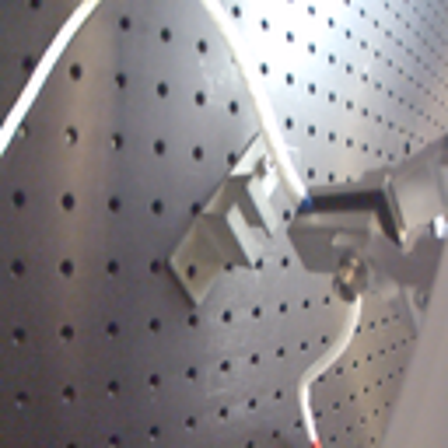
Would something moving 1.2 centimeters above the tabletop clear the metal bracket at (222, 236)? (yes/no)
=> No
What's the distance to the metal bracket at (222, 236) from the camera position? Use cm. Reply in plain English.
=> Looks like 20.8 centimeters.
